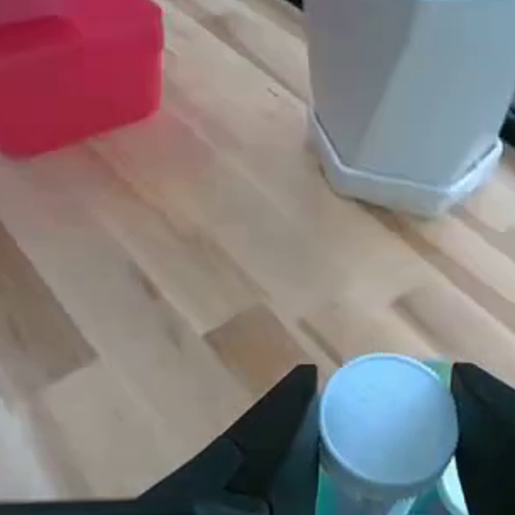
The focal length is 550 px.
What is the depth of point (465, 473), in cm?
9.2
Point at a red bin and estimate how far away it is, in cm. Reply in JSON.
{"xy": [44, 53], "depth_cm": 30.2}
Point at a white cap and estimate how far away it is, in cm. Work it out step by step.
Position in the image: (387, 410)
Edges: (387, 354), (387, 498)
Apparent span = 498 − 354 = 144 px
Physical span ≈ 2.8 cm
Depth = focal length × physical span / apparent span = 550 × 2.8 / 144 = 10.7 cm
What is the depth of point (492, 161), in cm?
36.5
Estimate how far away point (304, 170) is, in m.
0.365
